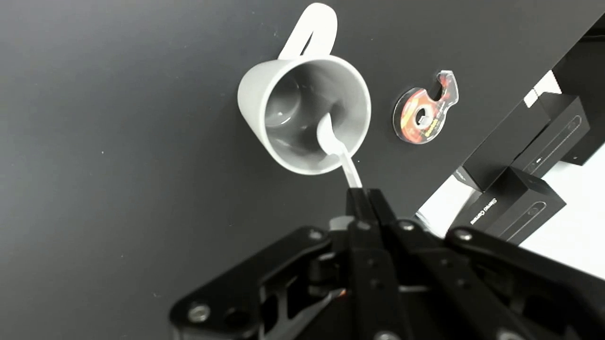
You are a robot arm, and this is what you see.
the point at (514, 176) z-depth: 68 cm
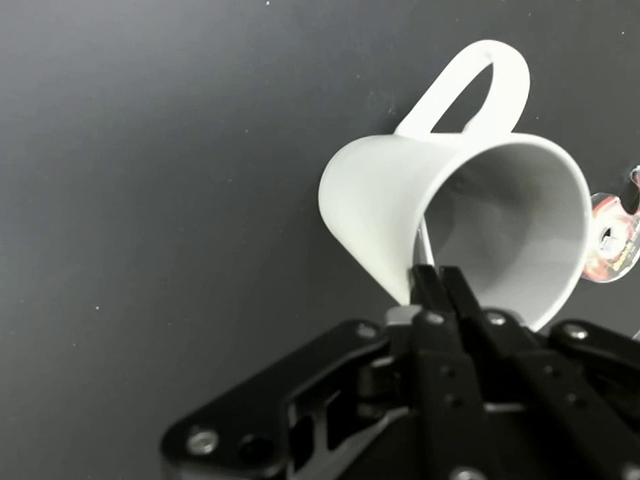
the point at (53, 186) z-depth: 25 cm
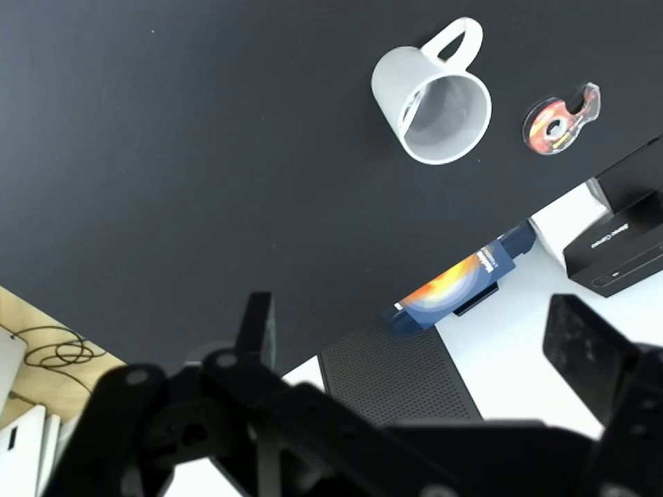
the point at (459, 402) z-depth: 103 cm
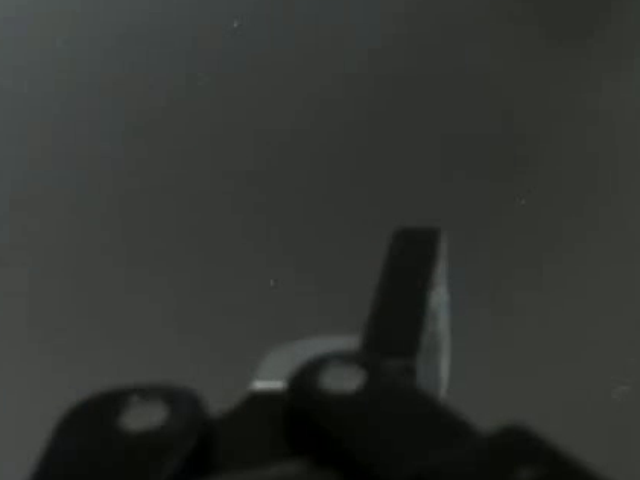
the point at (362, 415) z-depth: 11 cm
